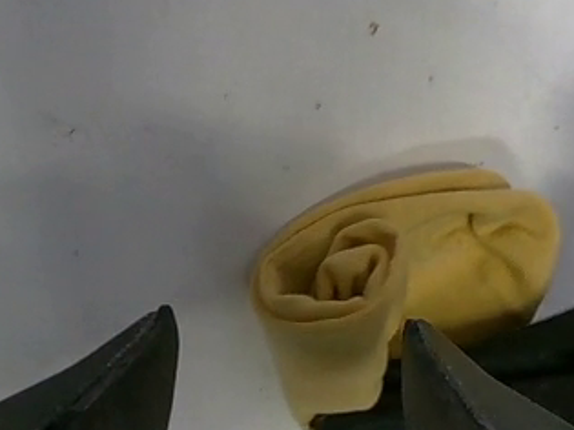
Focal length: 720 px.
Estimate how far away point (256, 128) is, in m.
0.169
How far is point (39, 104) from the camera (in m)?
0.141
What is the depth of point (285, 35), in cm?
16.3
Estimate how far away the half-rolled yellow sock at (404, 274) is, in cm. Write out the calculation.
Actual size: about 8.5 cm
Opposite edges: (284, 388), (504, 181)
Size in pixels = sqrt((504 - 284)^2 + (388 - 181)^2) = 302 px
Depth = focal length * actual size / size in pixels = 720 * 8.5 / 302 = 20.3 cm
